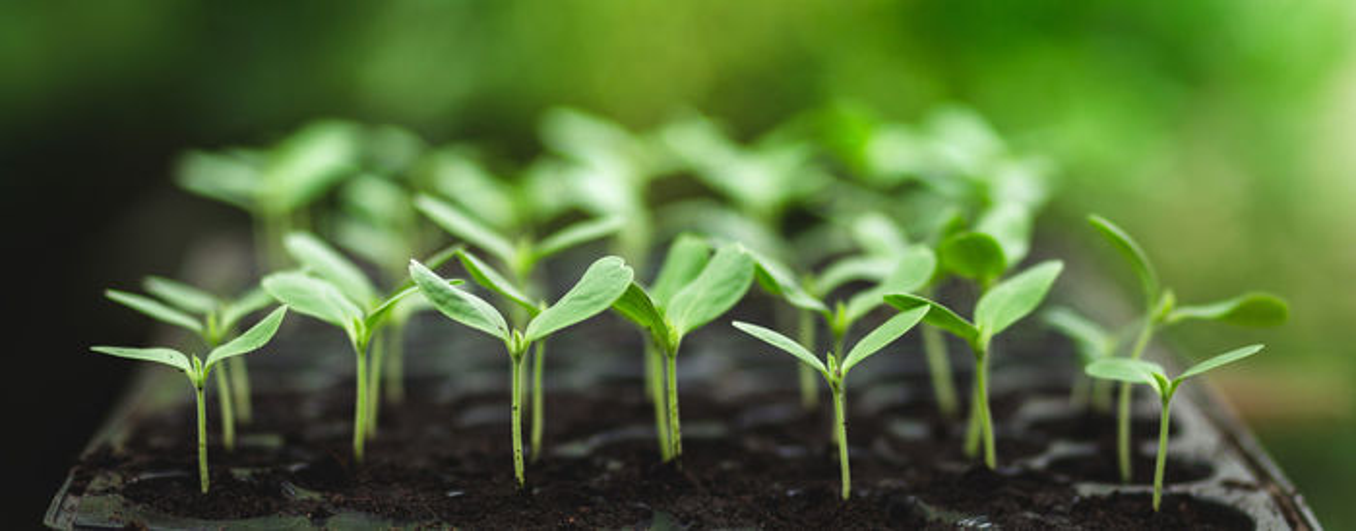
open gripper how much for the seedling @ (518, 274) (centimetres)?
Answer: 3.9 centimetres
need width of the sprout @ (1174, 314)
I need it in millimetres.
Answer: 42 millimetres
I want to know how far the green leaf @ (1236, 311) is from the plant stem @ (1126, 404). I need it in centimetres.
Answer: 3.5 centimetres
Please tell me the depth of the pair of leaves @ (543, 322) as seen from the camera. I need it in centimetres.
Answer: 33.0 centimetres
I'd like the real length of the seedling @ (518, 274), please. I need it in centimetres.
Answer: 6.8 centimetres
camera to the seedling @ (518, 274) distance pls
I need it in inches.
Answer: 16.4 inches
